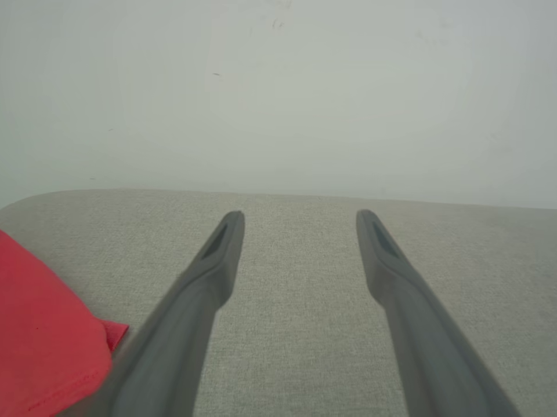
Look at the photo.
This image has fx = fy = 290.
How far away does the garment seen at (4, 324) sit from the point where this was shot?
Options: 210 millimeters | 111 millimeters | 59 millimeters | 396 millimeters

210 millimeters

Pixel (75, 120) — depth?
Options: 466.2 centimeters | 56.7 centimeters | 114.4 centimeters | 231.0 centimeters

56.7 centimeters

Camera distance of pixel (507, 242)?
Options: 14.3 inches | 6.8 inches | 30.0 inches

14.3 inches

